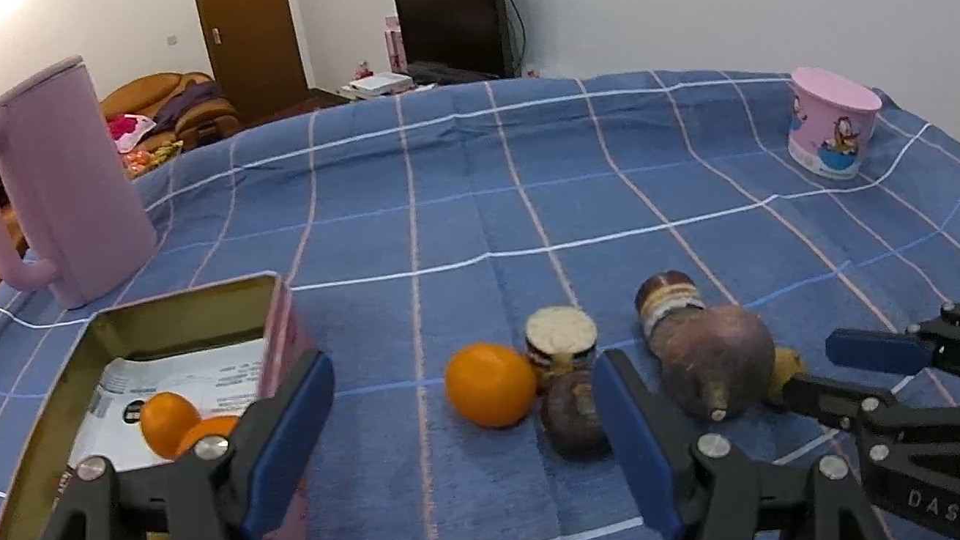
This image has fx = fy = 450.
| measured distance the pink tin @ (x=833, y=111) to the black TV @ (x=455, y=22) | 163.2 cm |
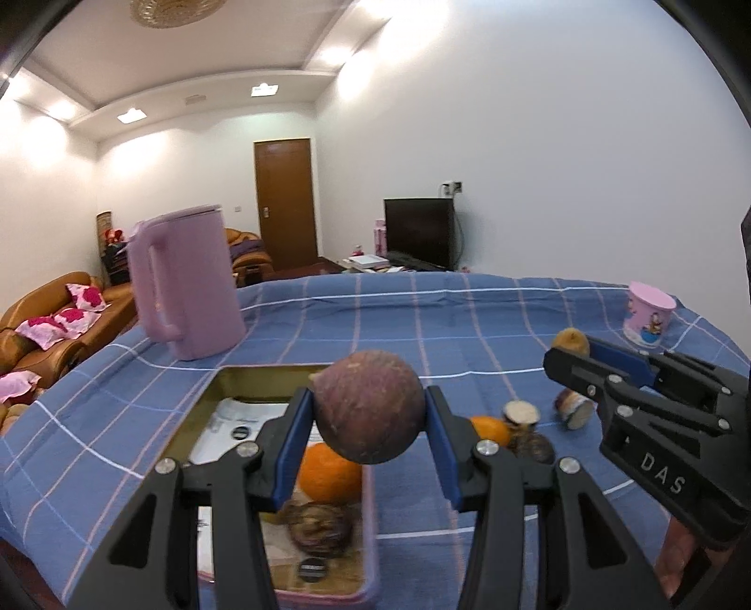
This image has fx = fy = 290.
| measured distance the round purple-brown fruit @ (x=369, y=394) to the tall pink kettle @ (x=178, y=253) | 34.7 cm |
